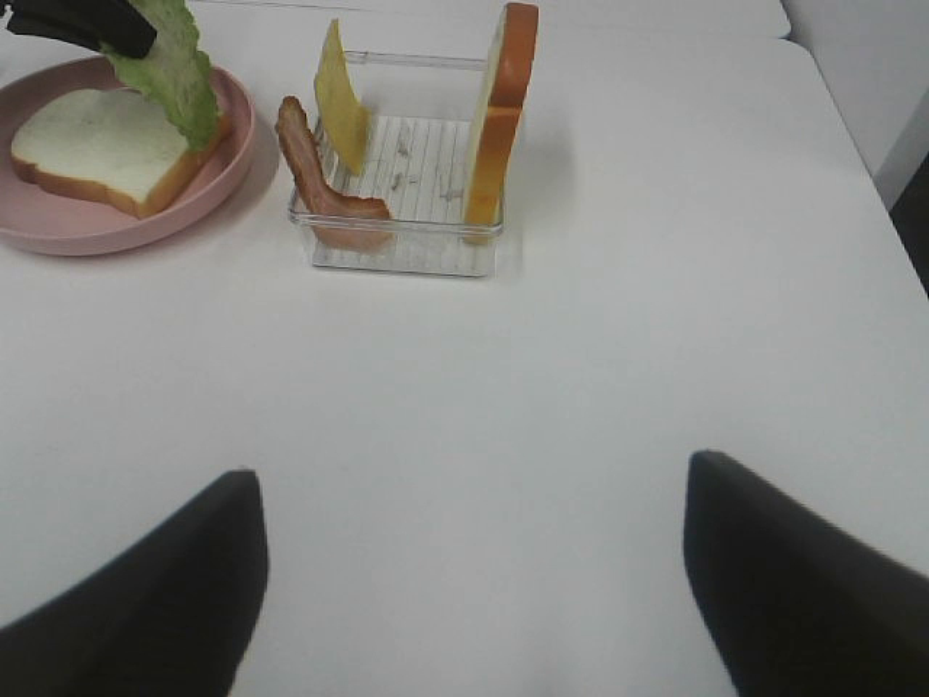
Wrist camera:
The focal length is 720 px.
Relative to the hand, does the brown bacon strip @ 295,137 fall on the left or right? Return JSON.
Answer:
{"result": "left"}
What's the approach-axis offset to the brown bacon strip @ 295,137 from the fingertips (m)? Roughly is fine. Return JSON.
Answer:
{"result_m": 0.35}
